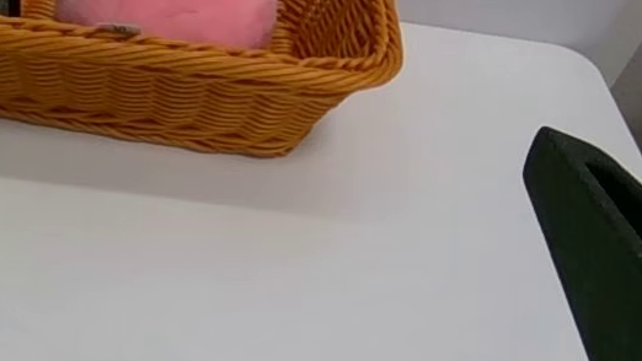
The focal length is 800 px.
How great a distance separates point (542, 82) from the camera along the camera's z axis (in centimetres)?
58.4

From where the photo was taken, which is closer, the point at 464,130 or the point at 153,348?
the point at 153,348

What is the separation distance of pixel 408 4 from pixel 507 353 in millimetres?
279

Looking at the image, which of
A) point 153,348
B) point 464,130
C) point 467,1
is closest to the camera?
point 153,348

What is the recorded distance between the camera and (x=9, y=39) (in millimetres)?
350

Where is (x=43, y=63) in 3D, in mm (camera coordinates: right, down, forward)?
(-135, -58, 376)

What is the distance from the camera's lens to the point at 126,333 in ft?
1.152

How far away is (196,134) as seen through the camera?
0.435 metres

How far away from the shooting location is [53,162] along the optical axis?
0.416 m

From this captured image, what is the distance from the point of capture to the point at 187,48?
36.9 cm

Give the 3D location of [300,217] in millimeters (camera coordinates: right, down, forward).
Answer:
(-13, 20, 435)

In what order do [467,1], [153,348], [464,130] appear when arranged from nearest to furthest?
[153,348] < [464,130] < [467,1]

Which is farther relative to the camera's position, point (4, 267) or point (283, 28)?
point (283, 28)

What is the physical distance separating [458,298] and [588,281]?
0.307m

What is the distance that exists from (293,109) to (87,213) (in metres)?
0.117

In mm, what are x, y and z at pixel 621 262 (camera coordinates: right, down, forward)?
(37, 10, 111)

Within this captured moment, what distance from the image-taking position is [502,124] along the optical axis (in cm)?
53.9

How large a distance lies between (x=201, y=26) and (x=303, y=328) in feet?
0.505

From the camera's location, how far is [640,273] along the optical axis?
0.348 ft

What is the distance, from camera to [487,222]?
469 millimetres

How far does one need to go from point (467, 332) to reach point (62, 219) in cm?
20.6

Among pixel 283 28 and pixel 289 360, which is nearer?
pixel 289 360

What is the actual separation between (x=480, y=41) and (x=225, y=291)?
0.310m
